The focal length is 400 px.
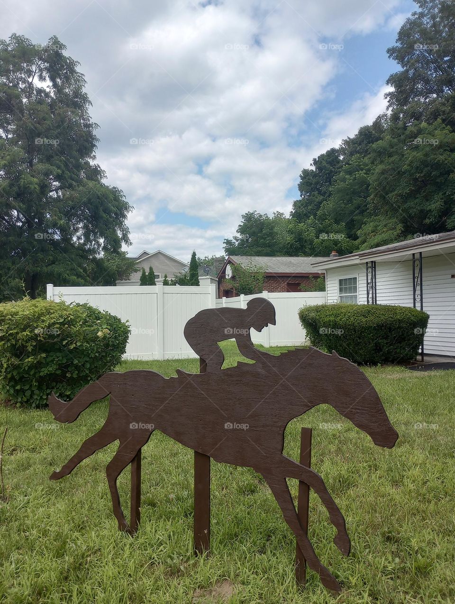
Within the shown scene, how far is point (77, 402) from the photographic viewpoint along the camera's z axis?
250cm

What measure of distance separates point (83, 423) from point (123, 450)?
109 inches

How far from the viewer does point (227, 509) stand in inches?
112

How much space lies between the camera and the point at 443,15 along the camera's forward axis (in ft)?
75.8

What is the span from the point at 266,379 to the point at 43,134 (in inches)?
889

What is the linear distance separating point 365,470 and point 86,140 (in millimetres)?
23704

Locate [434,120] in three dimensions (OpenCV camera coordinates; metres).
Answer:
(11.28, -9.91, 21.64)

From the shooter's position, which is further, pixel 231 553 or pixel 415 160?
pixel 415 160

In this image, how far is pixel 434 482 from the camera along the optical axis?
3168mm

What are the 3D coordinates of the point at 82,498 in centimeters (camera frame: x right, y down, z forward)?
(-110, 149, 299)

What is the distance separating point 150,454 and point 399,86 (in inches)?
1078

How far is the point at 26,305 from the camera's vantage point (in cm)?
577

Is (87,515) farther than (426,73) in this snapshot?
No

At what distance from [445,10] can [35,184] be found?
24.6 meters

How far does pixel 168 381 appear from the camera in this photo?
2381 mm

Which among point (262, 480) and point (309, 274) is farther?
point (309, 274)

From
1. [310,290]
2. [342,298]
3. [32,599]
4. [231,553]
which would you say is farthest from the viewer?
[310,290]

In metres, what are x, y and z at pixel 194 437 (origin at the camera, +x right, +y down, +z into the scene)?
(-0.19, 0.78, 2.30)

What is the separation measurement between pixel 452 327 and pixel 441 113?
52.9 feet

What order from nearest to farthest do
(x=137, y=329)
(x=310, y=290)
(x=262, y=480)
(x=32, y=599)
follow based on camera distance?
(x=32, y=599), (x=262, y=480), (x=137, y=329), (x=310, y=290)

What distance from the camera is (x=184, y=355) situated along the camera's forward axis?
34.1 ft

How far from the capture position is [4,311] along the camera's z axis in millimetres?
5547

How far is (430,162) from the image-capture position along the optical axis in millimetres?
18828
